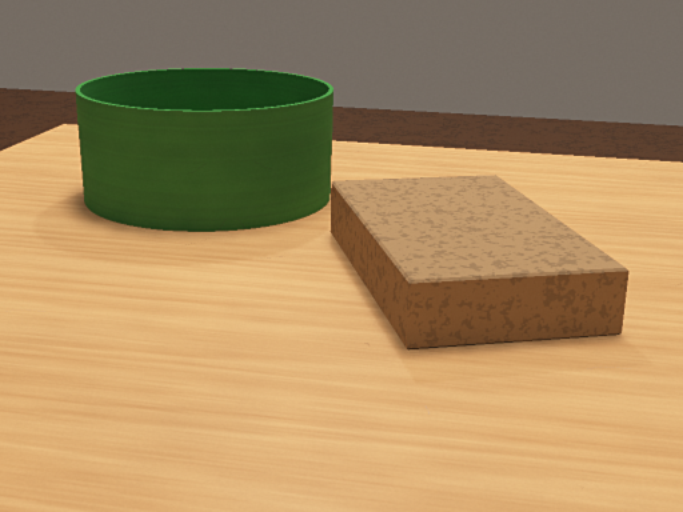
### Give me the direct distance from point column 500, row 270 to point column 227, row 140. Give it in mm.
138

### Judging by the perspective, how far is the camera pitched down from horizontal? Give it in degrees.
19

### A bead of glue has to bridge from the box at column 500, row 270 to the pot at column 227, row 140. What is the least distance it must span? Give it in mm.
22

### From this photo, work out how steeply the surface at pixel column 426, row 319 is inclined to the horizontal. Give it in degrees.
90

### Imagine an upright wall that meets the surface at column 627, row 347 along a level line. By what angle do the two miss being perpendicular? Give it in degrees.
0

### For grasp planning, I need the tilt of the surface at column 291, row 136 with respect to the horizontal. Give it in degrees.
89

